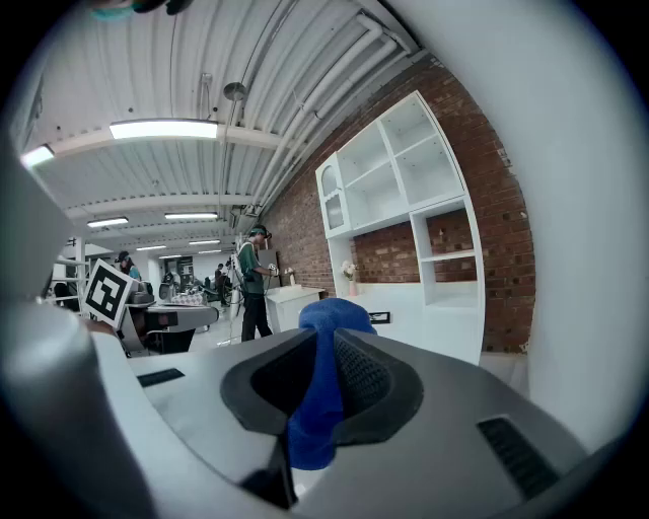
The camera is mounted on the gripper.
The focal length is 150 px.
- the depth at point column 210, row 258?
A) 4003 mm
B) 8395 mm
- A) 4003 mm
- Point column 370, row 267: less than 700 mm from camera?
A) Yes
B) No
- B) No
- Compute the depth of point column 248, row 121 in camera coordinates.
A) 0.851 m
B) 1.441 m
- B) 1.441 m
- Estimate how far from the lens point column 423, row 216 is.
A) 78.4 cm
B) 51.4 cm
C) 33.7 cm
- A) 78.4 cm
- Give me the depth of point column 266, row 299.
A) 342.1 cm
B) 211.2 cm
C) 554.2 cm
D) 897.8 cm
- B) 211.2 cm
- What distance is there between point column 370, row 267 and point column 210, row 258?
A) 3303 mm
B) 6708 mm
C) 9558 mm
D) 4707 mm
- D) 4707 mm
